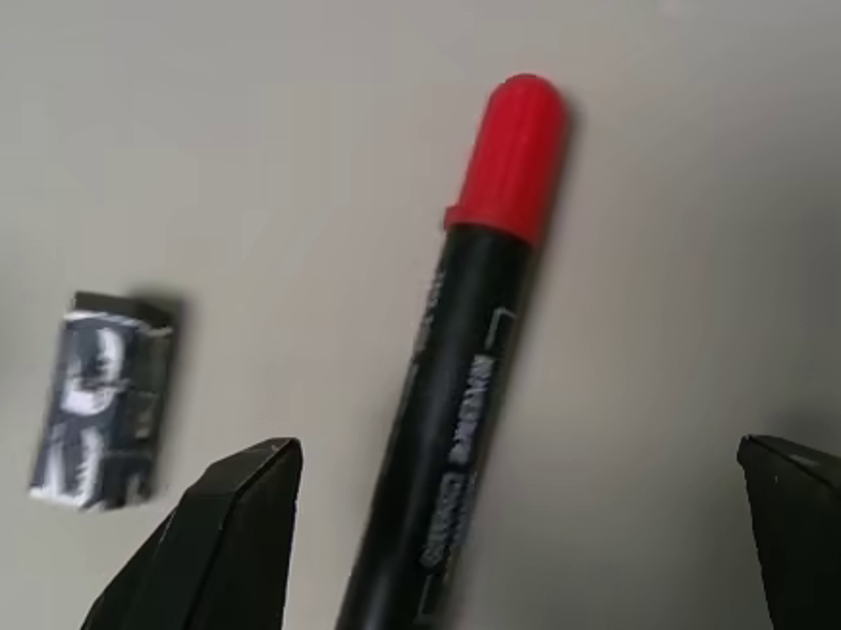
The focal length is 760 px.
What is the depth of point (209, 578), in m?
0.08
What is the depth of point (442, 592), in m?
0.15
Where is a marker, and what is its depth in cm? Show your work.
Pixel: (446, 403)
Opposite edges: (405, 380), (502, 406)
Size in pixels = sqrt((502 - 405)^2 + (406 - 380)^2) = 100 px
True size ≈ 2.0 cm
Distance = focal length * true size / size in pixels = 760 * 2.0 / 100 = 15.2 cm
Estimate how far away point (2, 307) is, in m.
0.16
